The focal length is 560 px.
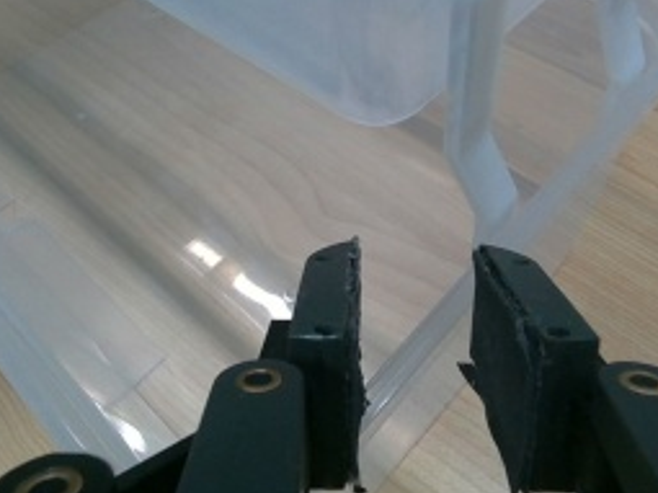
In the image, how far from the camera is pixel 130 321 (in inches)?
9.10

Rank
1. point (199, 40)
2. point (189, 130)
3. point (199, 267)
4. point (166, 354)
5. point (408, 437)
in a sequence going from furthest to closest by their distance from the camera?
point (199, 40) > point (189, 130) > point (199, 267) > point (166, 354) > point (408, 437)

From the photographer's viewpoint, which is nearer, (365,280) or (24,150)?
(365,280)

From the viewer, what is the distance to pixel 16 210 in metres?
0.272

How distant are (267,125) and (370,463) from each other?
17.1 cm

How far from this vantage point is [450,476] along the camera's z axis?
7.20 inches

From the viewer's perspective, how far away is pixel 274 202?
0.255 metres

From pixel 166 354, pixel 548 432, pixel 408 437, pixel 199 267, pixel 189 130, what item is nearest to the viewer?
pixel 548 432

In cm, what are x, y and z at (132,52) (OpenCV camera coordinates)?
(-11.1, -11.0, 32.9)

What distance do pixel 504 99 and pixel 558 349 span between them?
23.0 centimetres

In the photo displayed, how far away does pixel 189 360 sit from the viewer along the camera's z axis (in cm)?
21.8

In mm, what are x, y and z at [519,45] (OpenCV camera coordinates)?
(103, -108, 296)

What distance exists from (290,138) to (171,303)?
0.324 ft

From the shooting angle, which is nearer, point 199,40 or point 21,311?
point 21,311

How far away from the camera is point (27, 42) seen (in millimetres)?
347

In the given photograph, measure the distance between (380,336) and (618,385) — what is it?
5.85 inches

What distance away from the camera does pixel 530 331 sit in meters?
0.075

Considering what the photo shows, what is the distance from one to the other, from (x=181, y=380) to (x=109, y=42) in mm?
221

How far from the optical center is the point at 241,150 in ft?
0.906

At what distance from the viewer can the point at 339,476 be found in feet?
0.256

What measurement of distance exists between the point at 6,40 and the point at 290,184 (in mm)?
219

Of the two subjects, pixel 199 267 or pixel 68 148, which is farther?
pixel 68 148

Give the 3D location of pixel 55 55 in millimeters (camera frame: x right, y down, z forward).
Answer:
(-157, -111, 336)
